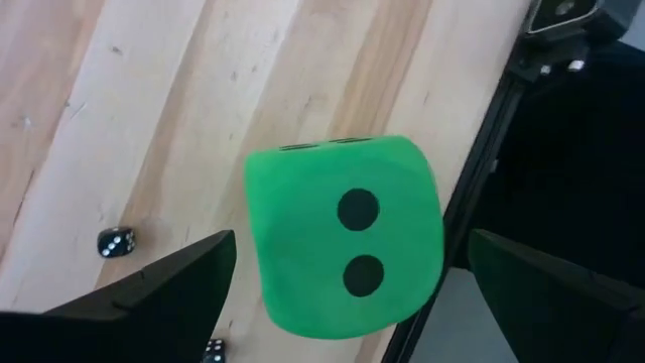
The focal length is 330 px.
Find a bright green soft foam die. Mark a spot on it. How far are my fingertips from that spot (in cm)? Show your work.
Where the fingertips would meet: pixel (355, 241), depth ≈ 11.0 cm
Bright green soft foam die: pixel (346, 211), depth ≈ 12.4 cm
Ahead = object depth - fingertip depth = 12.4 - 11.0 = 1.4 cm
Right of the fingertips ≈ -0.2 cm
Down from the fingertips ≈ -0.9 cm
Total distance = √(ahead² + right² + down²) = √(1.4² + (-0.2)² + (-0.9)²) = 1.7 cm
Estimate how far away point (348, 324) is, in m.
0.131
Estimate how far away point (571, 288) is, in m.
0.068
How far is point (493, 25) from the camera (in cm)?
21.6
